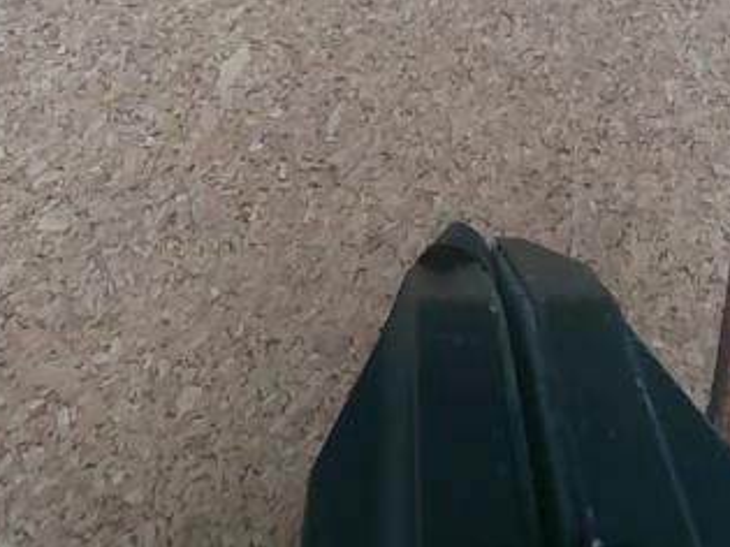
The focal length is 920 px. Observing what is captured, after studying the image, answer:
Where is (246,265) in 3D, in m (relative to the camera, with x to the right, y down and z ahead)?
(-0.014, -0.001, 0.108)

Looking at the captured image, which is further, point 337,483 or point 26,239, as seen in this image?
point 26,239

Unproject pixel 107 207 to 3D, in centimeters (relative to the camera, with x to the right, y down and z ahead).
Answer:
(-3.1, -0.8, 11.3)

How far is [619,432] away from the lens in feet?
0.221

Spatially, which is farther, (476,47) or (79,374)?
(476,47)

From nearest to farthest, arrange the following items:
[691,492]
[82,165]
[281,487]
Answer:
[691,492]
[281,487]
[82,165]

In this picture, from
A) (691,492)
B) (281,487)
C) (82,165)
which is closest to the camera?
(691,492)

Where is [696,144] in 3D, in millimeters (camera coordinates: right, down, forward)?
(44, -17, 118)

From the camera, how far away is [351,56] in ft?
0.416

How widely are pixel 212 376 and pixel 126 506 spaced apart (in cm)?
1.5

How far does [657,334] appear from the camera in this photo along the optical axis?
4.05 inches

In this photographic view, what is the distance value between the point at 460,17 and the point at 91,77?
5.3cm

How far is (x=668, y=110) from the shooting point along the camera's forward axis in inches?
4.77

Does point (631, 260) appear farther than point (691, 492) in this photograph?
Yes

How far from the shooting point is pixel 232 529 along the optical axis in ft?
0.300

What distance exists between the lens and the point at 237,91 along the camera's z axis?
0.404 feet

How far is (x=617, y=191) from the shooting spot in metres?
0.114

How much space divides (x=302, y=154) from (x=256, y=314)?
0.079 ft

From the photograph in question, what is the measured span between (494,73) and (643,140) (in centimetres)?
2.2

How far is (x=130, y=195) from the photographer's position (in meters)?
0.114

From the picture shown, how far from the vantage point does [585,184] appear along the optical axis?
0.374 feet
